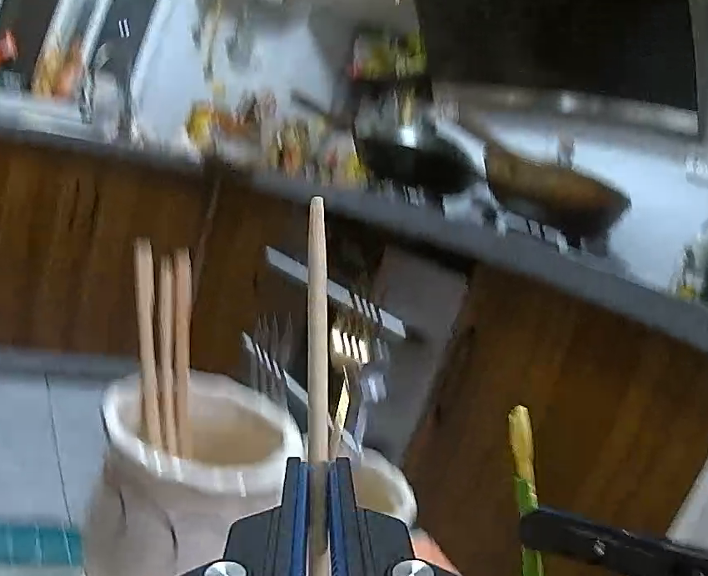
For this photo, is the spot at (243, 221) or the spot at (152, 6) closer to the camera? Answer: the spot at (243, 221)
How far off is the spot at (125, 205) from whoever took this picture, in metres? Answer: 1.41 m
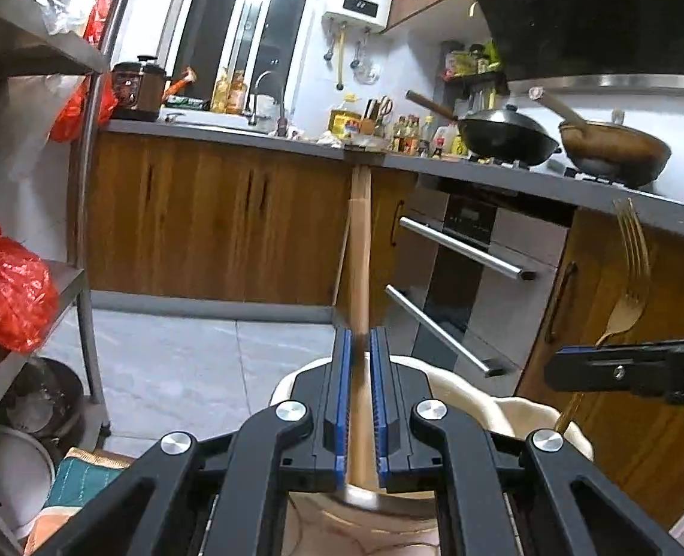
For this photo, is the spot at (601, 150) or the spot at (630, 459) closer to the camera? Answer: the spot at (630, 459)
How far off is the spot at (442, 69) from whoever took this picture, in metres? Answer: 1.70 m
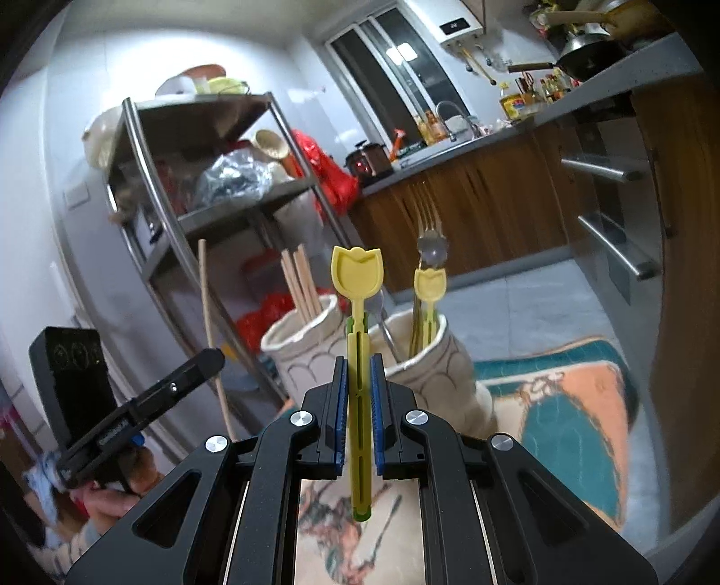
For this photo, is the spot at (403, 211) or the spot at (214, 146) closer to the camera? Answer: the spot at (214, 146)
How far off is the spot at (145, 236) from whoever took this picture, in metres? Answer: 0.62 m
